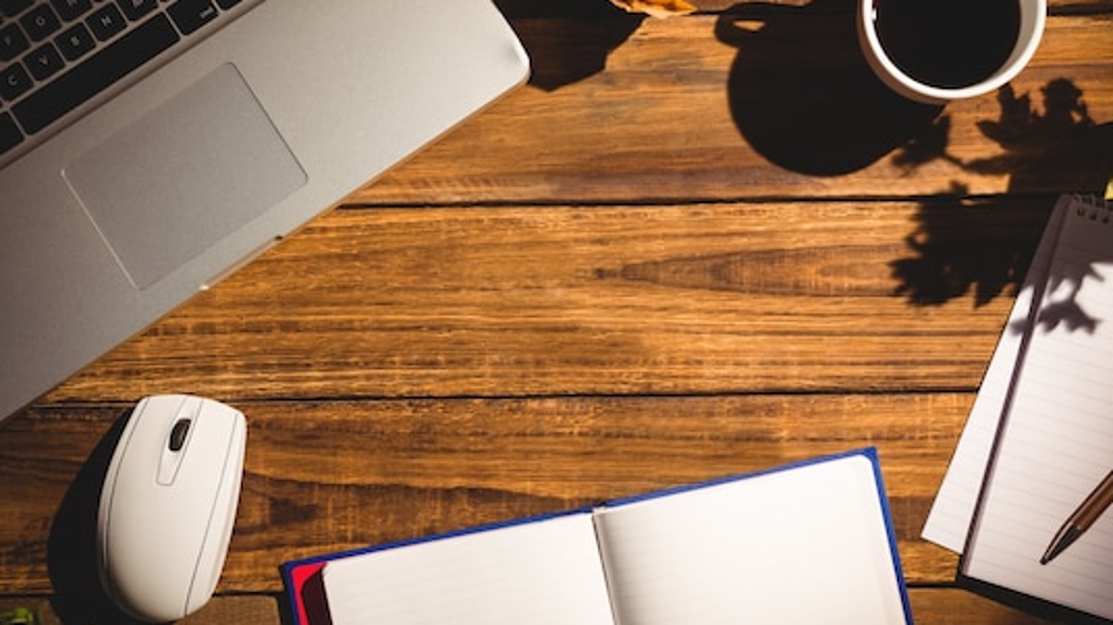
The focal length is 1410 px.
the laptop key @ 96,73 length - 0.087 m.
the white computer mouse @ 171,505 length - 0.113 m.
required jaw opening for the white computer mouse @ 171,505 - 0.065 m.
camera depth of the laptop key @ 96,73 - 0.688 m.
